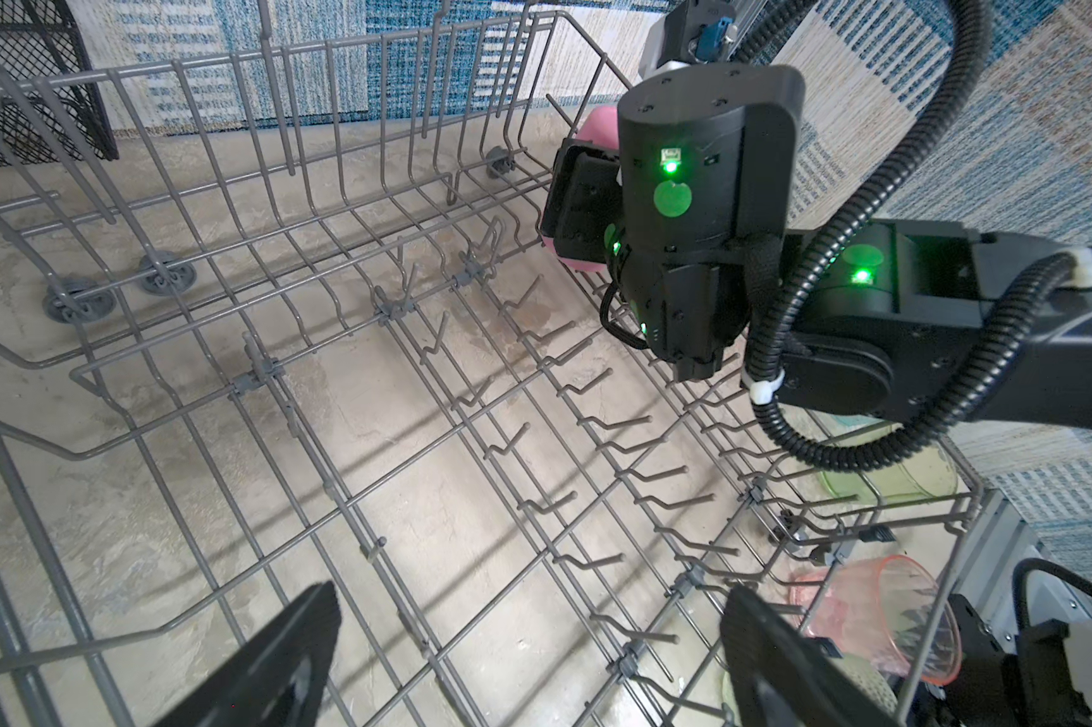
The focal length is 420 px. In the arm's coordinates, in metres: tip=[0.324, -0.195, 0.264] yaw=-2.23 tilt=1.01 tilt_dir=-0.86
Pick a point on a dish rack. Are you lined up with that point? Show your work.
Dish rack: pixel (218, 261)
Where the gripper would land if lowered straight down: (422, 619)
Offset right in the picture ≈ -0.194 m
Offset up in the picture ≈ 0.244 m
Picture right, in the arm's axes = (cos(yaw), sin(yaw)) = (cos(-2.23), sin(-2.23)) = (-0.612, -0.790)
Picture up, in the arm's axes = (-sin(yaw), cos(yaw)) = (0.790, -0.612)
Move = offset right × picture right + offset up × picture up = -0.194 × (-0.612, -0.790) + 0.244 × (0.790, -0.612) = (0.311, 0.004) m
Target = tip + move = (0.324, -0.195) + (0.311, 0.004) = (0.635, -0.191) m
Length of the move = √(0.311² + 0.004²) = 0.311 m
Lined up (within 0.02 m)? 0.311 ≥ 0.02, so no
